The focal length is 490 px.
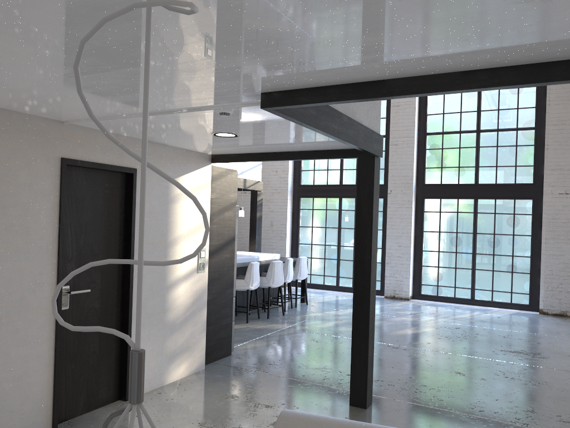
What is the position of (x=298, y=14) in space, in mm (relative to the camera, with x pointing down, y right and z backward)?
(-681, 43, -1627)

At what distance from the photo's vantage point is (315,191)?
11933 millimetres

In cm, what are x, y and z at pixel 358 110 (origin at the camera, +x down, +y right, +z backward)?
(-88, 58, -390)

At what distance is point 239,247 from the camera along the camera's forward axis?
12.6 metres

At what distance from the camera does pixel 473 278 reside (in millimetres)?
10234

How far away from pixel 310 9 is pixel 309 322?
6.73 metres

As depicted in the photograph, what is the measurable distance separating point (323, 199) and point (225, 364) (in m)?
6.97

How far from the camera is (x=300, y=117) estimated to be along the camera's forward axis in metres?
2.96

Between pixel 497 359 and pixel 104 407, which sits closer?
pixel 104 407

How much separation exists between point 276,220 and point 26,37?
10270mm

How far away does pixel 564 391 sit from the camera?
194 inches

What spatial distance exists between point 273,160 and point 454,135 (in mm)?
6824

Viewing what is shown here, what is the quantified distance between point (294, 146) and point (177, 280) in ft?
5.69

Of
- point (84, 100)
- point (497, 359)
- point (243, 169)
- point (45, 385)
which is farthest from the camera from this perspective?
point (243, 169)

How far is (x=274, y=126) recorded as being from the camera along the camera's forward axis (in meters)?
3.55

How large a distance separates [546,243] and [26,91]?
30.4ft

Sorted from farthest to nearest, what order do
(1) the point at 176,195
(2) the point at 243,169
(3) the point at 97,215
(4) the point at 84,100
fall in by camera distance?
(2) the point at 243,169 → (1) the point at 176,195 → (3) the point at 97,215 → (4) the point at 84,100

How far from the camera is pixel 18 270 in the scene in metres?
3.38

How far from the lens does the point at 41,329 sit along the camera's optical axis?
355 cm

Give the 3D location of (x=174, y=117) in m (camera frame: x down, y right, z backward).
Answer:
(-0.71, -0.76, -3.38)

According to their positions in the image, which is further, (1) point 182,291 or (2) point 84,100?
(1) point 182,291

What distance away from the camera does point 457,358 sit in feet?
19.8

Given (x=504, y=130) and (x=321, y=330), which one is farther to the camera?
(x=504, y=130)
